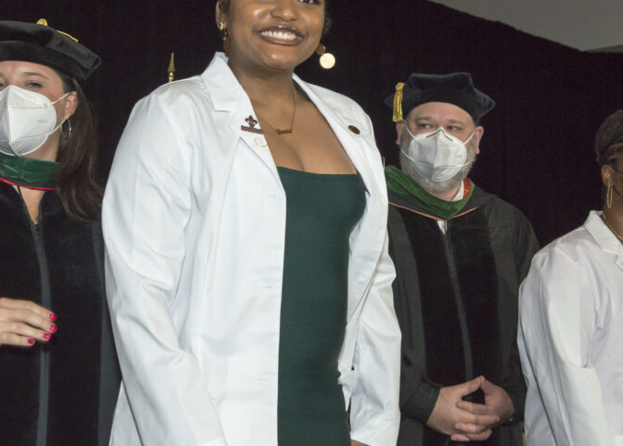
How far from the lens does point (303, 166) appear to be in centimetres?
184

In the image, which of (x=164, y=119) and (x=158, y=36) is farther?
(x=158, y=36)

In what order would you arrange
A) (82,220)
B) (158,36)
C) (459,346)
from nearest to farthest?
(82,220)
(459,346)
(158,36)

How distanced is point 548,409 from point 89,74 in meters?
1.64

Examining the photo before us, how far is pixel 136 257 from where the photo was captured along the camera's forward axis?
1.59 m

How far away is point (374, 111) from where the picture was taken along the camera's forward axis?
18.6ft

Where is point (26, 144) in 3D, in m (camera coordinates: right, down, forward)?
(-0.77, -0.21, 2.60)

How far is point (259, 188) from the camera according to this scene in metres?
1.71

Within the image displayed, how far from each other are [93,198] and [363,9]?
3.36 meters

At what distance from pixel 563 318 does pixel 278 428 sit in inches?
53.4

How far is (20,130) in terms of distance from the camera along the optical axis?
2.58 m

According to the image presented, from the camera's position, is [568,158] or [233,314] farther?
[568,158]

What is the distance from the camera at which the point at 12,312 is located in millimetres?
2121

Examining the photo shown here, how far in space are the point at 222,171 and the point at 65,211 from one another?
105cm

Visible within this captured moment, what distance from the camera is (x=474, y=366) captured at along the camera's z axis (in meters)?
3.13

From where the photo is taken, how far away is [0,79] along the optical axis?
2.66 meters

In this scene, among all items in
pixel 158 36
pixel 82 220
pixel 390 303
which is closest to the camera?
pixel 390 303

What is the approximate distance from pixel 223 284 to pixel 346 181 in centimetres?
36

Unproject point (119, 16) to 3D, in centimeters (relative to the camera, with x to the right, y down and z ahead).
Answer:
(-90, -96, 450)

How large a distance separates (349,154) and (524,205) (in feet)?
15.6

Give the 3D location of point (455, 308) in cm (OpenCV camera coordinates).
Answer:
(46, 27, 314)

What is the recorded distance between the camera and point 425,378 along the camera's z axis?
3002 mm

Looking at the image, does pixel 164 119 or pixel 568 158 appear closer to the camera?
pixel 164 119
